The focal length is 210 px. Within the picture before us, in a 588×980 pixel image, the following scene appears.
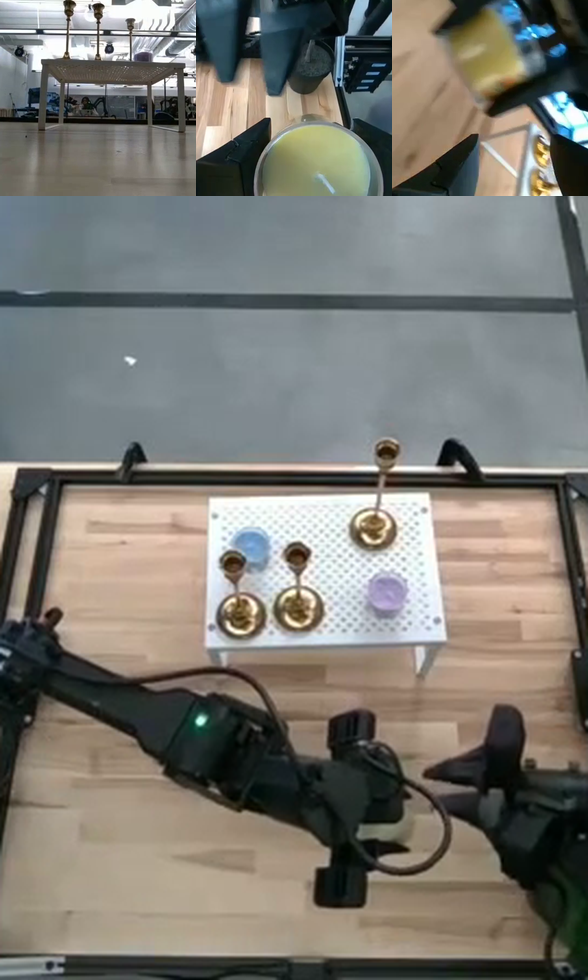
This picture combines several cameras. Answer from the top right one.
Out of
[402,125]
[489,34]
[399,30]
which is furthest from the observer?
[399,30]

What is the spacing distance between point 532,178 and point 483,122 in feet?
0.761

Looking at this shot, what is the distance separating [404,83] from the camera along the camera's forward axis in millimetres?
424

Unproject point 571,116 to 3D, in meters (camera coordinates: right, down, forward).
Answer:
(1.513, 0.335, 3.858)

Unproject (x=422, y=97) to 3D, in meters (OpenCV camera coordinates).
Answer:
(-0.139, -0.002, 0.447)

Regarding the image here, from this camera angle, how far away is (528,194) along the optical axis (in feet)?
1.156

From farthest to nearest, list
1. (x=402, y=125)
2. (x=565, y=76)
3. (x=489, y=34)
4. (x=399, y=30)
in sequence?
(x=399, y=30) > (x=402, y=125) > (x=565, y=76) > (x=489, y=34)

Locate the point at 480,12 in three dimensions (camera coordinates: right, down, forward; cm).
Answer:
(-0.5, -4.4, 11.2)

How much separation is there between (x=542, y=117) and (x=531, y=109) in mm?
73

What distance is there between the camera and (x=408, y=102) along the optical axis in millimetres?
418

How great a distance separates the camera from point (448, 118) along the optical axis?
0.481 m

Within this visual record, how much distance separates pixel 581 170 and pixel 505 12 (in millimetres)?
83

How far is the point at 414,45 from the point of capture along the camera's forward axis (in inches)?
18.70

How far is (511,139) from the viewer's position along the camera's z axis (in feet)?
2.126

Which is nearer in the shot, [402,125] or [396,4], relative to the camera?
[402,125]

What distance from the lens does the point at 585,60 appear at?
0.131 m

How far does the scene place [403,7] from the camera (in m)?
0.489

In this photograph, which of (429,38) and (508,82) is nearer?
(508,82)

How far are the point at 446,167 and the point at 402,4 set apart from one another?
1.681 ft

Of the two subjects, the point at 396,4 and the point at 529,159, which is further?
the point at 396,4

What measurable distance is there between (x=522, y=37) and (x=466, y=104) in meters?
0.439

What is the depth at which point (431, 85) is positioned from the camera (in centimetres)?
47.5

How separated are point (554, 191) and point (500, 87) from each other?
386 millimetres
